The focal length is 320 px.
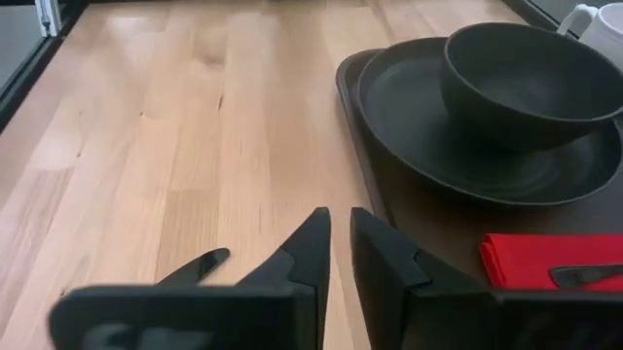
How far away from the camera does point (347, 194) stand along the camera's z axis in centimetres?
28.7

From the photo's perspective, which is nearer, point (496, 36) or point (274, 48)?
point (496, 36)

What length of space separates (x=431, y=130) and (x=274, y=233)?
193mm

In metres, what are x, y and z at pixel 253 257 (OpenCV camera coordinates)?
(-0.047, 0.065, 0.248)

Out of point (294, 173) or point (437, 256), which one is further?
point (294, 173)

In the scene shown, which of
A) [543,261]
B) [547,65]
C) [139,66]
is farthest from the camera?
[139,66]

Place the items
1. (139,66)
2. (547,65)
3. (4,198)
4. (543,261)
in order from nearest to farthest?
(543,261)
(4,198)
(547,65)
(139,66)

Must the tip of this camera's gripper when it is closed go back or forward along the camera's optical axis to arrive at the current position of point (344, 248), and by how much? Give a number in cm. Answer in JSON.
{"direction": "forward", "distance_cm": 14.4}

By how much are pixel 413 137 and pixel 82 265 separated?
0.31m

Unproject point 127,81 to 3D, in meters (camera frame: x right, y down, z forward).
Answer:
(-0.231, -0.116, 0.390)

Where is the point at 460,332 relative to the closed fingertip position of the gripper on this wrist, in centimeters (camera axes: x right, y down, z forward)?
(1.0, 0.3, -6.6)

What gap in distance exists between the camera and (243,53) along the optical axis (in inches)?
17.00

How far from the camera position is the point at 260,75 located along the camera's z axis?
1.318 feet

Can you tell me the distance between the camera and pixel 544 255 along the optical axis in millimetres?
237

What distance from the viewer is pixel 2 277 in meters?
0.23

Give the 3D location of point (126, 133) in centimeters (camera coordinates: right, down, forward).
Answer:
(-19.8, -4.3, 33.2)

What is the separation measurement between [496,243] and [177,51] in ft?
1.45

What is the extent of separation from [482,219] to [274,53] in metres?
0.33

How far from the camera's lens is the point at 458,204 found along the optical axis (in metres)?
0.28

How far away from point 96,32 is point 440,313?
1.914ft

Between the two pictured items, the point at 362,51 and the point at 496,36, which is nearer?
the point at 496,36

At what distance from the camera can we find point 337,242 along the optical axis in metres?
0.26

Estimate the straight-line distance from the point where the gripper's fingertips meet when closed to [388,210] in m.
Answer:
0.17

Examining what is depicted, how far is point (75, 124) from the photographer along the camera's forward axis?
34.0 cm

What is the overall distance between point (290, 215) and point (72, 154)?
23.3 centimetres

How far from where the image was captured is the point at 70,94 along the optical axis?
0.37m

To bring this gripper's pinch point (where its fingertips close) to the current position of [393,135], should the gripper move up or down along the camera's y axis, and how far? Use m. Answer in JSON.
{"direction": "up", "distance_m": 0.057}
